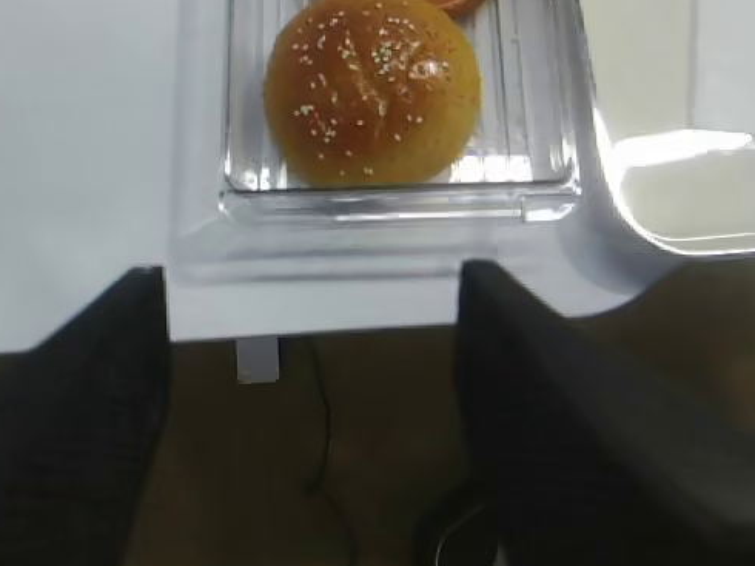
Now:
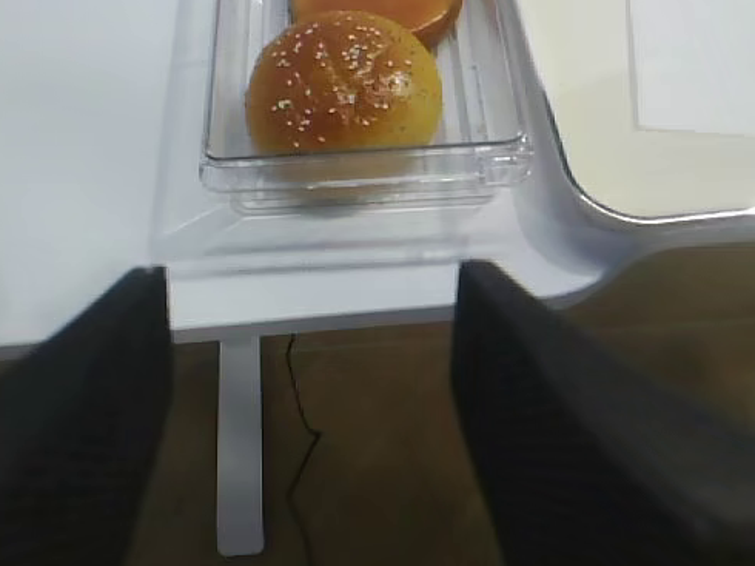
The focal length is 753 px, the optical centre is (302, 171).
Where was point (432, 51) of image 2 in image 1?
[469, 22]
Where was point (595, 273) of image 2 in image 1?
[632, 292]
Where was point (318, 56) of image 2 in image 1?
[344, 55]
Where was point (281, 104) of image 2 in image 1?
[304, 109]
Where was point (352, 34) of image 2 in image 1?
[382, 28]
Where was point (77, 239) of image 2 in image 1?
[94, 237]
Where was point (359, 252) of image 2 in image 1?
[386, 261]
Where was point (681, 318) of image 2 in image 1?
hidden
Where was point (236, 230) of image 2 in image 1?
[258, 232]
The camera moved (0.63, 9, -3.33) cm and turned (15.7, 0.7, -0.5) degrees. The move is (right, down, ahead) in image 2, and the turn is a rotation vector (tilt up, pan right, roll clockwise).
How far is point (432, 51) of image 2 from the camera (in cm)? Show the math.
In image 1: (469, 22)
Lens distortion: small
With the camera's turn undone = (469, 22) rotated by (-15.7, -0.7, 0.5) degrees = (457, 232)
Disparity in y = 232 − 51 = 181 px
Pixels from centre = 232 − 171 = 61 px
Depth = (focal length × move down − pixels from centre × move ahead) / disparity = (753 × 9 − 61 × (-3.33)) / 181 = (6777 − (-203.13)) / 181 = 6980.13 / 181 = 38.6 cm
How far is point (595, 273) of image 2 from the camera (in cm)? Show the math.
In image 1: (632, 292)
Lens distortion: small
With the camera's turn undone = (632, 292) rotated by (-15.7, -0.7, 0.5) degrees = (647, 521)
Disparity in y = 521 − 273 = 248 px
Pixels from centre = 521 − 171 = 350 px
Depth = (focal length × move down − pixels from centre × move ahead) / disparity = (753 × 9 − 350 × (-3.33)) / 248 = (6777 − (-1165.5)) / 248 = 7942.5 / 248 = 32.0 cm
